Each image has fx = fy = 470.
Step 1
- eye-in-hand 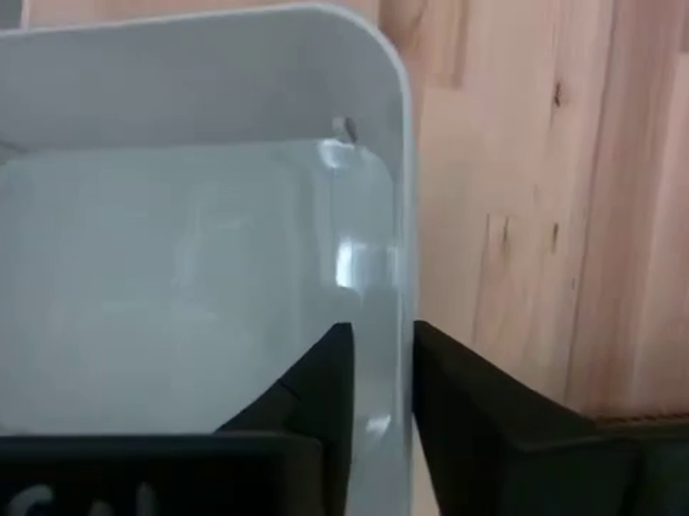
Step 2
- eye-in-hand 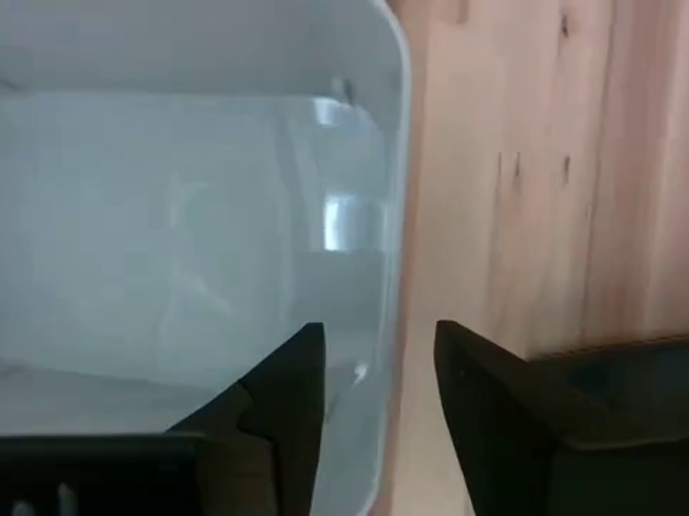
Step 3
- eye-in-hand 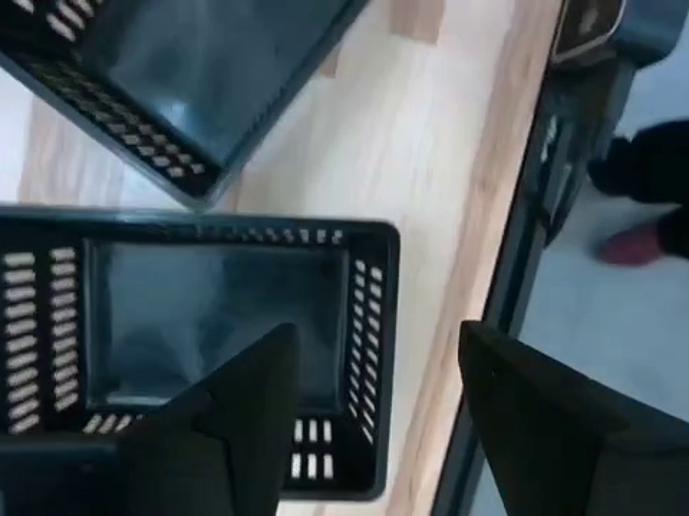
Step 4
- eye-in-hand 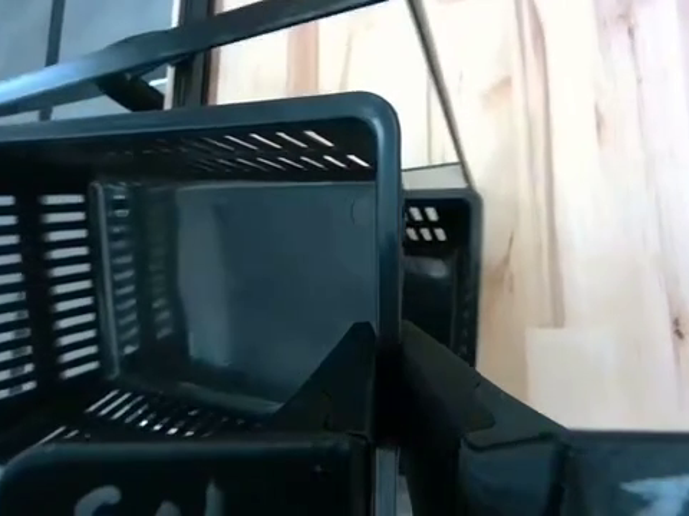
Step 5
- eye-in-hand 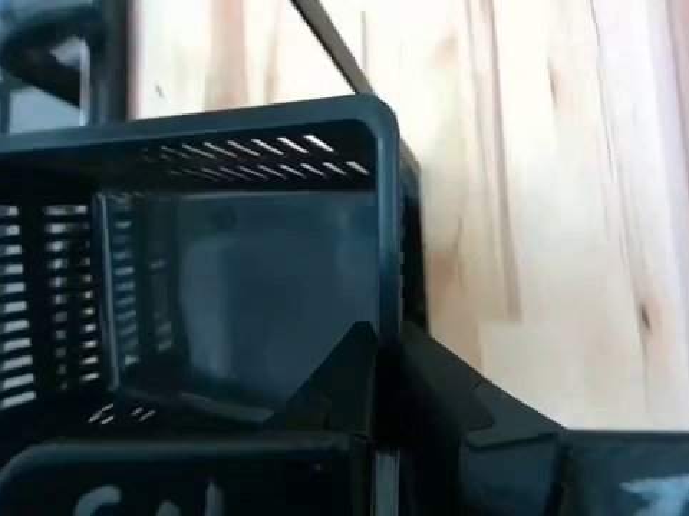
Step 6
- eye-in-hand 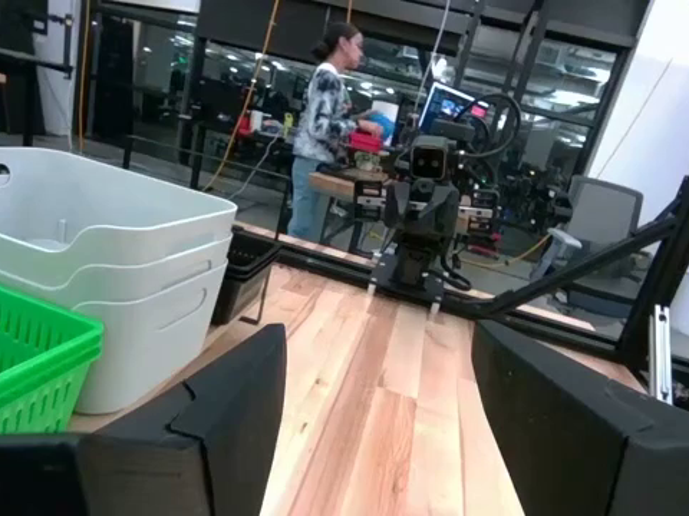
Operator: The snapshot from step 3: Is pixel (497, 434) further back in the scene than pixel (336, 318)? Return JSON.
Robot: {"estimate": false}
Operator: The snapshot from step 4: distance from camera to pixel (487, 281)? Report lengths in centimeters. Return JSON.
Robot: {"estimate_cm": 27.6}
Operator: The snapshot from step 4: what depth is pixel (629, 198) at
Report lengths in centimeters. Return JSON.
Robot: {"estimate_cm": 25.7}
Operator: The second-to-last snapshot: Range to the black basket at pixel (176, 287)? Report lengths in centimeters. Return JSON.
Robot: {"estimate_cm": 19.3}
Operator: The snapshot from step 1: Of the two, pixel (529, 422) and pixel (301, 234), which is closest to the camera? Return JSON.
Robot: {"estimate": "pixel (529, 422)"}
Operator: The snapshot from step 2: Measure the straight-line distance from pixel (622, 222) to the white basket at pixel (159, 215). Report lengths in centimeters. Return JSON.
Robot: {"estimate_cm": 27.1}
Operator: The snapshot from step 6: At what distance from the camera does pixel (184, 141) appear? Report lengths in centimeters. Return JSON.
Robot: {"estimate_cm": 357.8}
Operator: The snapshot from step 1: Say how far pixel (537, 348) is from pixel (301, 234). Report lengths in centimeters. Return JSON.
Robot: {"estimate_cm": 14.9}
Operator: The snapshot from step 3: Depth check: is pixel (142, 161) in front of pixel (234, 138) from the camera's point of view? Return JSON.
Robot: {"estimate": true}
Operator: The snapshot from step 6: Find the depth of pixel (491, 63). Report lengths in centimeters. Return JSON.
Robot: {"estimate_cm": 367.3}
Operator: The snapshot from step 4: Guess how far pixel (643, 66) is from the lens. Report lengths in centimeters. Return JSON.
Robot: {"estimate_cm": 26.6}
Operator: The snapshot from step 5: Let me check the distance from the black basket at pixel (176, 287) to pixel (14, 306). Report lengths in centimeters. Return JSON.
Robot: {"estimate_cm": 5.8}
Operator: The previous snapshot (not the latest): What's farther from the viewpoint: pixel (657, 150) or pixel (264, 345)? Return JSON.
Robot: {"estimate": "pixel (657, 150)"}
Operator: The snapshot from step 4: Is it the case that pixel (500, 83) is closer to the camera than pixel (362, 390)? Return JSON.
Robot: {"estimate": false}
